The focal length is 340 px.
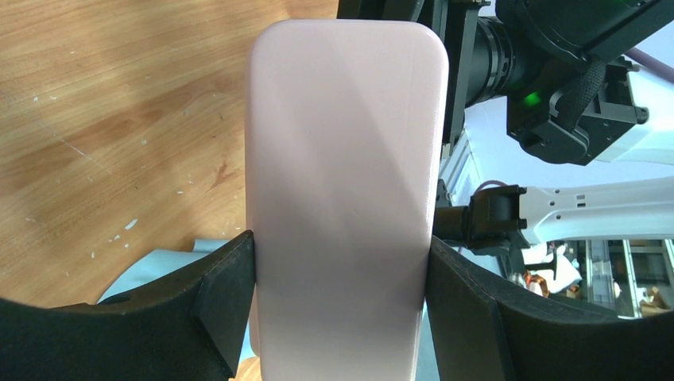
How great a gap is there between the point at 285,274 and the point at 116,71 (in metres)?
0.185

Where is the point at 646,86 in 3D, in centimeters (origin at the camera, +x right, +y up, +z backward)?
(22.0, 7.8, -24.6)

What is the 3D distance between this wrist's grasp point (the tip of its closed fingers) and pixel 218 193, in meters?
0.151

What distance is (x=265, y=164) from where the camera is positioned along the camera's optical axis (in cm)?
11.9

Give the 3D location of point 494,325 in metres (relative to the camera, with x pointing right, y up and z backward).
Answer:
(0.034, -0.030, -0.077)

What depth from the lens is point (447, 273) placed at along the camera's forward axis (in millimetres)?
108

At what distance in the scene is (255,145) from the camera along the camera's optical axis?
0.118 m

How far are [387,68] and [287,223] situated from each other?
6.4 centimetres

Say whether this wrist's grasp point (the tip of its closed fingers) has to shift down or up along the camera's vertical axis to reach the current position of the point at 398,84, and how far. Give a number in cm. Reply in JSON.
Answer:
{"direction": "up", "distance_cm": 5.5}

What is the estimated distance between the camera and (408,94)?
11.5 cm

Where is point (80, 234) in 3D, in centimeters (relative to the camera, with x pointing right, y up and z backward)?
(-14.9, -2.3, -19.3)

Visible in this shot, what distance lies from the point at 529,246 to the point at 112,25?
46.9cm

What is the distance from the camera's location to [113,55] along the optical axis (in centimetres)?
21.4

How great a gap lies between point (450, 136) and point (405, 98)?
84 millimetres

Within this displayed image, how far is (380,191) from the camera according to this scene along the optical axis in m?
0.121

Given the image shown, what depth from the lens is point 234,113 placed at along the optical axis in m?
0.282

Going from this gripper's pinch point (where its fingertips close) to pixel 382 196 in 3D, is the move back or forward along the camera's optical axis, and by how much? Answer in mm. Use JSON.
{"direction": "back", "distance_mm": 28}

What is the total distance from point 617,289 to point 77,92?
4.662 meters

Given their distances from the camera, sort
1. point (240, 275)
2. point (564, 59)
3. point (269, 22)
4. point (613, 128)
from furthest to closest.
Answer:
point (269, 22) → point (613, 128) → point (564, 59) → point (240, 275)

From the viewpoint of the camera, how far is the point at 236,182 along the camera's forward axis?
278mm

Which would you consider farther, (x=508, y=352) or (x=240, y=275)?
(x=240, y=275)

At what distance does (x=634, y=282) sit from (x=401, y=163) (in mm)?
4724

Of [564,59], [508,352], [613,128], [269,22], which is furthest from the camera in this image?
[269,22]

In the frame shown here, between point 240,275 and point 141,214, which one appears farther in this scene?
point 141,214

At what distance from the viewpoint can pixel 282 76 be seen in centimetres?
11.4

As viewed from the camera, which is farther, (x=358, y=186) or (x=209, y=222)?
(x=209, y=222)

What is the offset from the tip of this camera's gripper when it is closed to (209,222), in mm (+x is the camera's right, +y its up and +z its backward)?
(-99, -3, -107)
